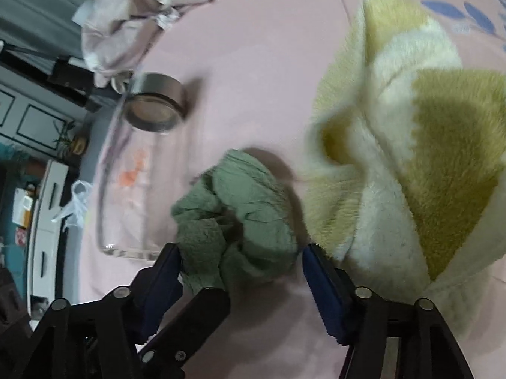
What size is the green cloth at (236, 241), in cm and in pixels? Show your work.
Physical size ≈ 7.8 cm
Opposite edges: (222, 159), (245, 288)
Apparent size = √((245 - 222)² + (288 - 159)²) = 131 px
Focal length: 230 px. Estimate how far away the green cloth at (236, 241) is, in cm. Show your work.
Distance from the camera = focal length · physical size / apparent size = 230 · 7.8 / 131 = 13.7 cm
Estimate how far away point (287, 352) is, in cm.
10.2
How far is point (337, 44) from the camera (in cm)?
14.2
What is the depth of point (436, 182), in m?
0.076
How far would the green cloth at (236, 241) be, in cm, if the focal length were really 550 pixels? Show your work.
Distance from the camera = focal length · physical size / apparent size = 550 · 7.8 / 131 = 32.7 cm
